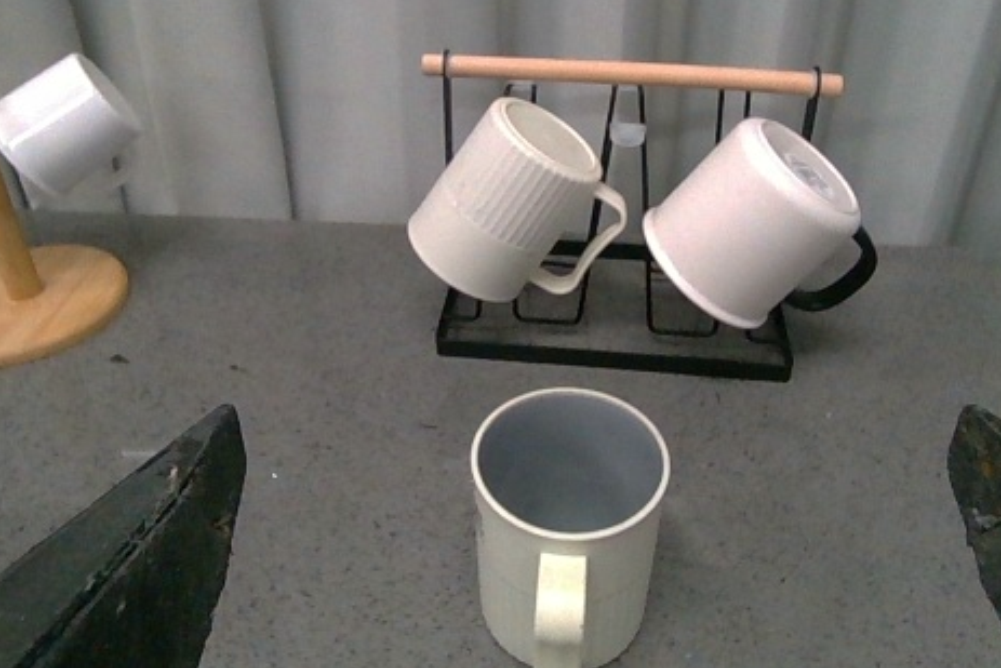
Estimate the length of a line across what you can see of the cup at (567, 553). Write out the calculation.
Real size ~ 7.2 cm
Endpoints: (478, 537), (650, 569)
Size in the image = sqrt((650 - 478)**2 + (569 - 537)**2) = 175 px
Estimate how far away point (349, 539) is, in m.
0.432
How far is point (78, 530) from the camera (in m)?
0.075
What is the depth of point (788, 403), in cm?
52.1
